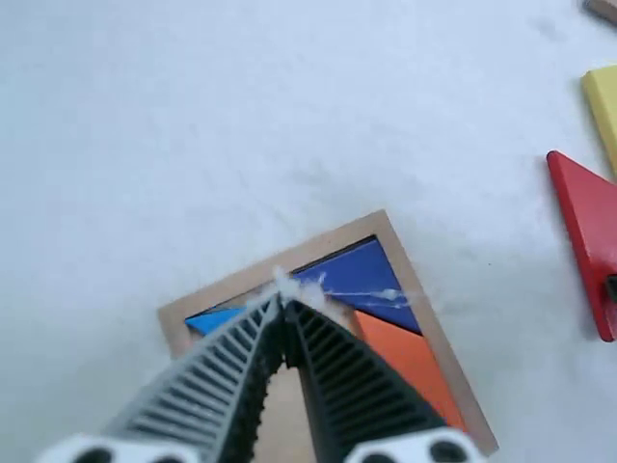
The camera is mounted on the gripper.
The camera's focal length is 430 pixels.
how far between the point at x=415, y=146 and the point at x=466, y=122
(a) 23.5 centimeters (b) 5.8 centimeters (c) 2.9 centimeters (d) 11.6 centimeters
Answer:
(c) 2.9 centimeters
Let me know the depth of the point at x=440, y=146.
(a) 40.2 centimeters (b) 21.9 centimeters
Answer:
(b) 21.9 centimeters
What distance separates the point at x=54, y=323 from the camera?
(a) 9.9 centimeters (b) 21.0 centimeters
Answer:
(b) 21.0 centimeters
Checking: how far is the point at x=440, y=146 from the point at x=602, y=230?
(a) 15.8 centimeters (b) 8.4 centimeters
Answer:
(b) 8.4 centimeters
For this image, determine the depth of the point at x=466, y=122.
(a) 22.1 centimeters (b) 35.9 centimeters
Answer:
(a) 22.1 centimeters
What's the range from the camera to the point at x=602, y=230?
(a) 20.4 centimeters (b) 39.9 centimeters
Answer:
(a) 20.4 centimeters
The point at x=598, y=389 and the point at x=252, y=224: distance?
(a) 18.0 centimeters (b) 8.7 centimeters
Answer:
(a) 18.0 centimeters
Is the gap between the camera and the point at x=252, y=224 smaller than 30 centimeters?
(a) No (b) Yes
Answer:
(b) Yes
